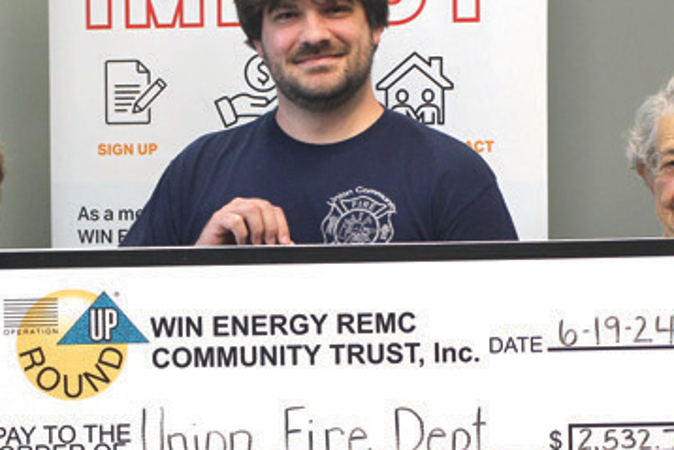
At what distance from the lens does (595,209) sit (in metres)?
2.91

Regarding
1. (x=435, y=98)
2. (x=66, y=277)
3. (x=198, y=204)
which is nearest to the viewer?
(x=66, y=277)

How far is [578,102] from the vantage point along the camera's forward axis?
9.53 ft

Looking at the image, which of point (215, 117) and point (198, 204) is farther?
point (215, 117)

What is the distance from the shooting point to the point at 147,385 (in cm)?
168

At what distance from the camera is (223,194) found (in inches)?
77.2

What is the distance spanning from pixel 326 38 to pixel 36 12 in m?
1.39

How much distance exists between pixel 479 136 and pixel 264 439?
1187 mm

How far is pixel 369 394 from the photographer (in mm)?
1692

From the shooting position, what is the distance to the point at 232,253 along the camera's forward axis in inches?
66.4

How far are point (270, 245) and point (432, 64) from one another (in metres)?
1.08

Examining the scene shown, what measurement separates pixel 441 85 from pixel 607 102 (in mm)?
515

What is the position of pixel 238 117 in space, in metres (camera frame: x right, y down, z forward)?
(-0.24, -0.26, 2.70)

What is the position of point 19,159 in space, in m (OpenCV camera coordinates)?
(-0.88, -0.18, 3.01)

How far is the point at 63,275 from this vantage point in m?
1.67

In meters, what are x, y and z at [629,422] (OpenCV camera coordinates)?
(0.45, 0.31, 1.70)

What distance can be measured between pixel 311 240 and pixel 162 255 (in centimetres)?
32

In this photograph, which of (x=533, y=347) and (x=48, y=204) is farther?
(x=48, y=204)

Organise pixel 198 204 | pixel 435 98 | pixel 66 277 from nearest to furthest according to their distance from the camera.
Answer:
pixel 66 277, pixel 198 204, pixel 435 98

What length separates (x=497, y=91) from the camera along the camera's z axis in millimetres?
2630

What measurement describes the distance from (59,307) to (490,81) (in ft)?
4.38

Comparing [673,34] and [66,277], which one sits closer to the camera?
[66,277]

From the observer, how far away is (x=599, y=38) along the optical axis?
289 cm
